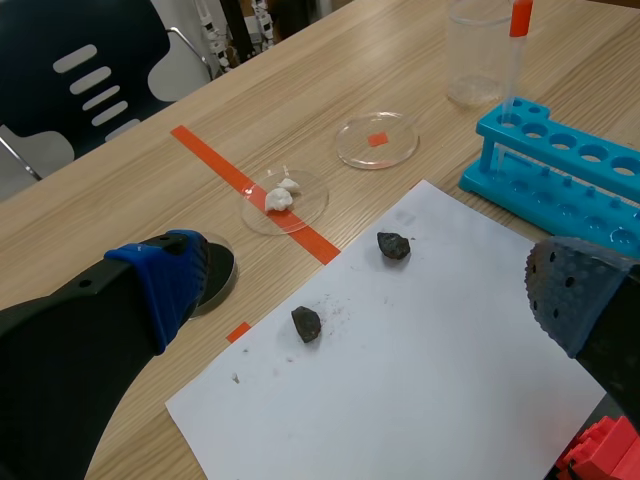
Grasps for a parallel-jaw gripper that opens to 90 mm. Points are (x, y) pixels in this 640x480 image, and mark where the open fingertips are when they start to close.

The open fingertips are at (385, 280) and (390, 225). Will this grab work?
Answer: Yes

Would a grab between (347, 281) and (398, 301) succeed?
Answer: No

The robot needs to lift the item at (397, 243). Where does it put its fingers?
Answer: [[367, 244], [416, 259]]

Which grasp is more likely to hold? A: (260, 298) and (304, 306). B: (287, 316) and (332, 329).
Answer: B

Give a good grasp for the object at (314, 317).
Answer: [[284, 334], [333, 315]]

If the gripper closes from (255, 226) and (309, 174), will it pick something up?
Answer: Yes

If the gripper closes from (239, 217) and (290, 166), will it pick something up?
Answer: No

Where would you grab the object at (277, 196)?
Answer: [[263, 195], [304, 200]]

